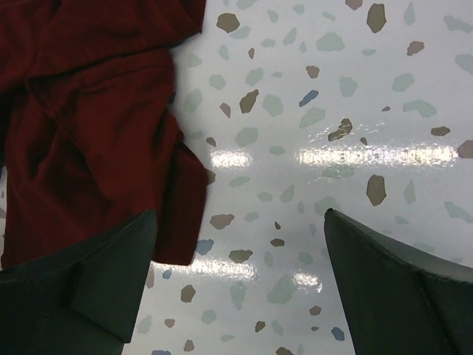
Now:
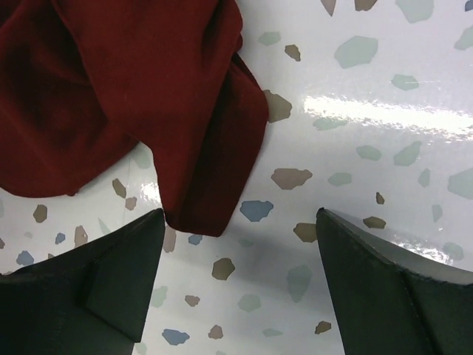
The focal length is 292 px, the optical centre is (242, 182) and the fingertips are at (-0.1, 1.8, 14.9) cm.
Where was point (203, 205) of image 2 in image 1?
[168, 248]
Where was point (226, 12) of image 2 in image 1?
[166, 121]
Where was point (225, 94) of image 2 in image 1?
[176, 170]
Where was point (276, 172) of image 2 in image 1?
[212, 218]
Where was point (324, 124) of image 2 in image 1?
[236, 183]
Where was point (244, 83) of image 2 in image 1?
[186, 161]
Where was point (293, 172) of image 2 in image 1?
[222, 217]
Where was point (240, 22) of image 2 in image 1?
[176, 126]
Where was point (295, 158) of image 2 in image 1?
[222, 207]
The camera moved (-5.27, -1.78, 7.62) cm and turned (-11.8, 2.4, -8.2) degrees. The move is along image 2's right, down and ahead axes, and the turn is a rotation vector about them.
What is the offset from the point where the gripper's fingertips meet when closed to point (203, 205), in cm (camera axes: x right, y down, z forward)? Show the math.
Match in image 1: (168, 248)
Lens distortion: small
Corrected for the turn = (168, 248) rotated by (11.8, -2.4, 8.2) degrees = (152, 175)
Parallax in x = 152 - 203 = -51 px
Pixels from centre = 152 - 242 = -90 px
Depth = (focal length * move right - pixels from centre * move ahead) / parallax = (292 * (-5.27) - (-90) * 7.62) / (-51) = (-1538.84 - (-685.8)) / (-51) = -853.04 / (-51) = 16.7 cm
Right of the camera = (x - centre x) * depth / focal length = (203 - 242) * 16.7 / 292 = -2.2 cm
Down from the camera = (y - centre y) * depth / focal length = (205 - 182) * 16.7 / 292 = 1.3 cm
From the fingertips = (right, down, depth) - fingertips = (-2.2, 1.3, 16.7) - (-0.1, 1.8, 14.9) = (-2.1, -0.5, 1.8) cm
Would closing now pinch that exact spot? maybe
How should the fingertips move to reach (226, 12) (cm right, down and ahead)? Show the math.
Match in image 1: (166, 121)
Lens distortion: small
Corrected for the turn = (166, 121) rotated by (11.8, -2.4, 8.2) degrees = (162, 41)
Parallax in x = 162 - 226 = -64 px
Pixels from centre = 162 - 242 = -80 px
Depth = (focal length * move right - pixels from centre * move ahead) / parallax = (292 * (-5.27) - (-80) * 7.62) / (-64) = (-1538.84 - (-609.6)) / (-64) = -929.24 / (-64) = 14.5 cm
Right of the camera = (x - centre x) * depth / focal length = (226 - 242) * 14.5 / 292 = -0.8 cm
Down from the camera = (y - centre y) * depth / focal length = (12 - 182) * 14.5 / 292 = -8.4 cm
From the fingertips = (right, down, depth) - fingertips = (-0.8, -8.4, 14.5) - (-0.1, 1.8, 14.9) = (-0.7, -10.2, -0.4) cm
Would closing now pinch that exact spot? no
